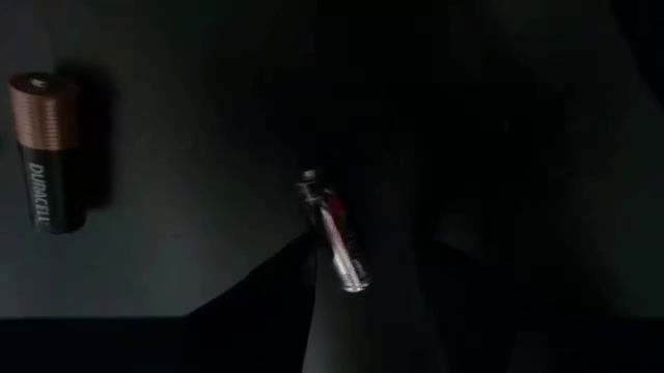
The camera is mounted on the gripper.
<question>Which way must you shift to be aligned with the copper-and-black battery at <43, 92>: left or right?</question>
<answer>Left.</answer>
